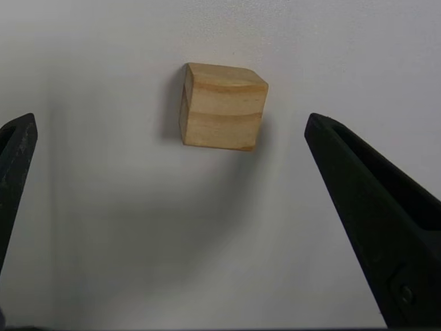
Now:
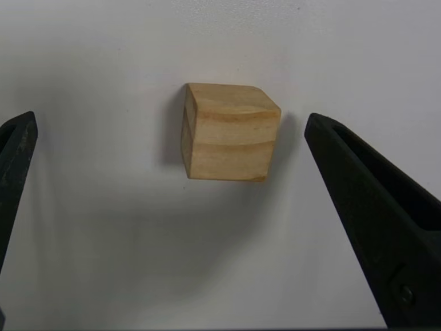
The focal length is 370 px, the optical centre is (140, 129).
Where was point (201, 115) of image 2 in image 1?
[197, 85]
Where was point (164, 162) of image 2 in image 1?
[164, 135]
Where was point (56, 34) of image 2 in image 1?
[72, 13]
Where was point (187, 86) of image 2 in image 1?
[187, 65]
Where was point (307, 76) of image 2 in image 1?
[296, 61]
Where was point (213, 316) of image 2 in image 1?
[204, 291]
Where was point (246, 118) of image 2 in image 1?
[237, 90]
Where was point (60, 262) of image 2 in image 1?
[63, 228]
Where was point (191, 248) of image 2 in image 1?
[185, 222]
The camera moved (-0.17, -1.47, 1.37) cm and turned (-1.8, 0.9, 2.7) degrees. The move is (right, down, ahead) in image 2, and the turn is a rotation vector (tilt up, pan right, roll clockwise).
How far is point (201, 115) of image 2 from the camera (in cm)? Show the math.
Same point in image 1: (197, 85)
Lens distortion: small
With the camera's turn undone = (197, 85) rotated by (1.8, -0.9, -2.7) degrees = (189, 71)
Shift in y = 71 - 115 = -44 px
Pixels from centre = 71 - 129 = -58 px
Depth = (focal length * move down - pixels from centre * move ahead) / shift = (370 * (-1.47) - (-58) * 1.37) / (-44) = (-543.9 - (-79.46)) / (-44) = -464.44 / (-44) = 10.6 cm
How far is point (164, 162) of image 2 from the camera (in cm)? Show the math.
Same point in image 1: (164, 135)
Lens distortion: small
With the camera's turn undone = (164, 135) rotated by (1.8, -0.9, -2.7) degrees = (158, 122)
Shift in y = 122 - 162 = -40 px
Pixels from centre = 122 - 129 = -7 px
Depth = (focal length * move down - pixels from centre * move ahead) / shift = (370 * (-1.47) - (-7) * 1.37) / (-40) = (-543.9 - (-9.59)) / (-40) = -534.31 / (-40) = 13.4 cm
